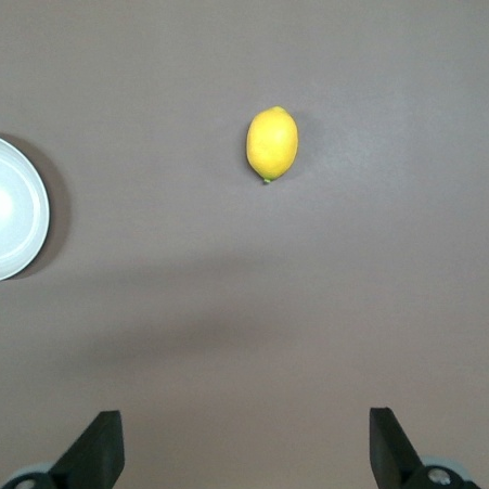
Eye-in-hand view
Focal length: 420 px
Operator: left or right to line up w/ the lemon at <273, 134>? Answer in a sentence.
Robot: Aligning the TCP with the lemon at <273, 134> requires a shift to the right.
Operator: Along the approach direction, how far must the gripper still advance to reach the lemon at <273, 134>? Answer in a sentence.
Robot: The approach depth from the fingertips to the lemon at <273, 134> is about 36.4 cm.
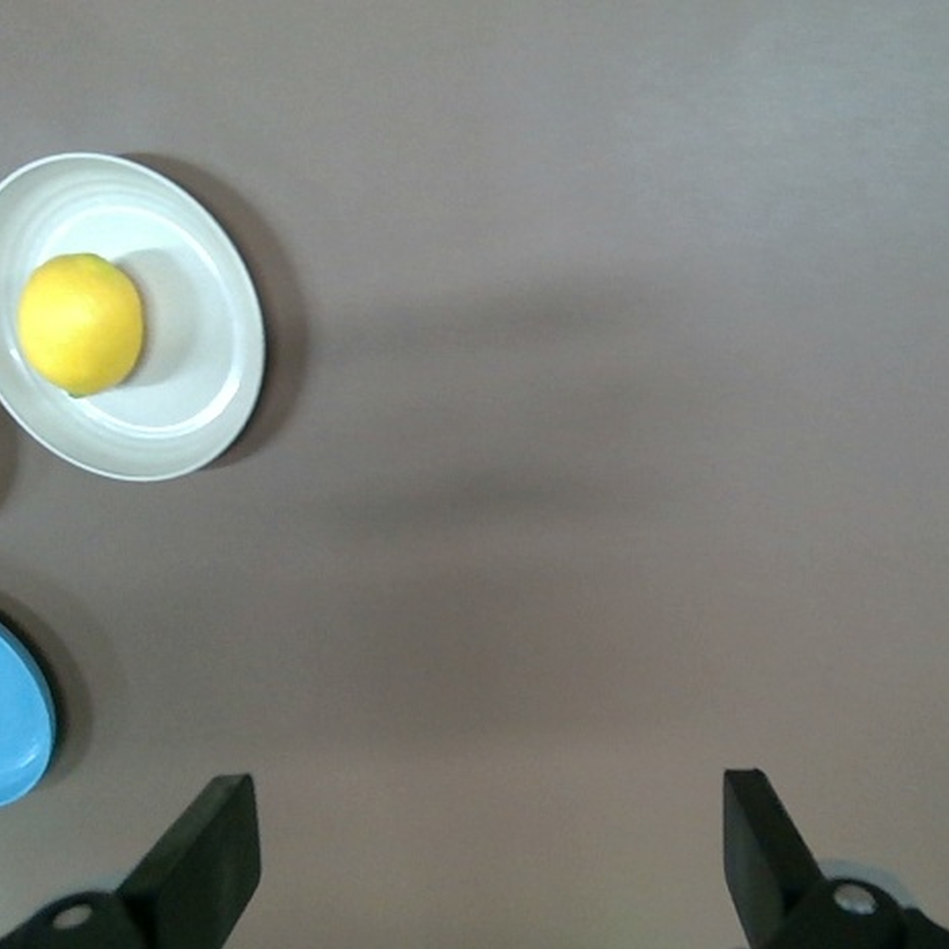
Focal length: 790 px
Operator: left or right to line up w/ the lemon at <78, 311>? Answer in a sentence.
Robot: Aligning the TCP with the lemon at <78, 311> requires a shift to the left.
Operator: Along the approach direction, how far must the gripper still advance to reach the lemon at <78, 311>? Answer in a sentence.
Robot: The approach depth from the fingertips to the lemon at <78, 311> is about 29.5 cm.
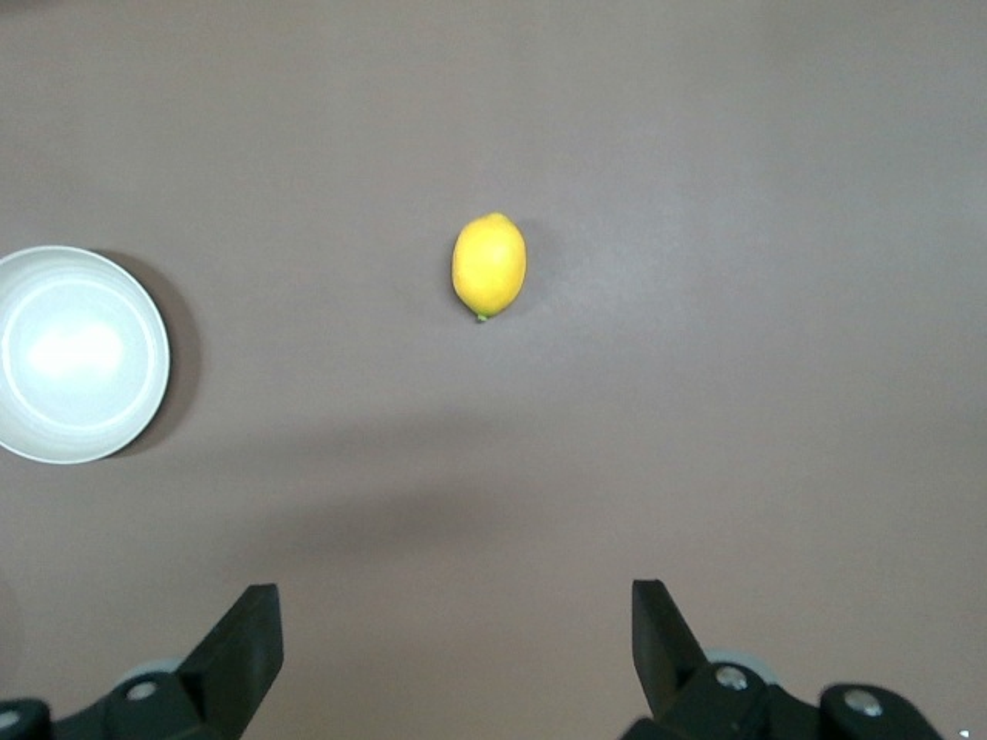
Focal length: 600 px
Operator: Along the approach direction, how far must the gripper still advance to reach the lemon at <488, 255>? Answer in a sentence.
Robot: The approach depth from the fingertips to the lemon at <488, 255> is about 35.4 cm.
